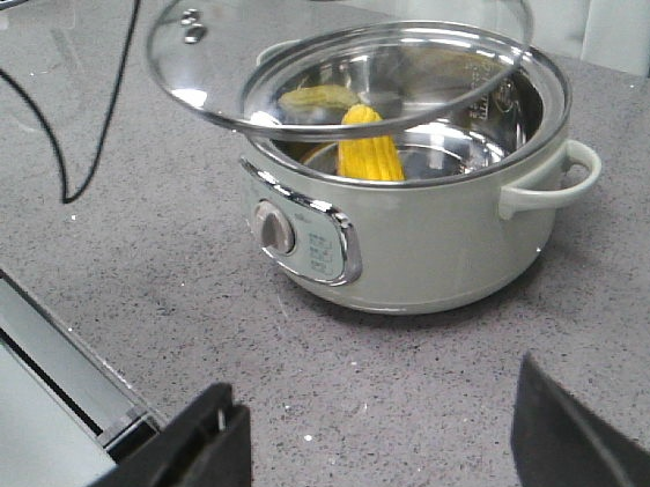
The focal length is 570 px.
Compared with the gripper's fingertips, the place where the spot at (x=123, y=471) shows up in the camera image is lower.
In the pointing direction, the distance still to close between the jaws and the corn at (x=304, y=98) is 396 millimetres.
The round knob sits 281 millimetres from the gripper's fingertips.
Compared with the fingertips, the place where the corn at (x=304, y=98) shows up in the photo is higher.
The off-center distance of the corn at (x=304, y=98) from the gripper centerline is 57 millimetres left.
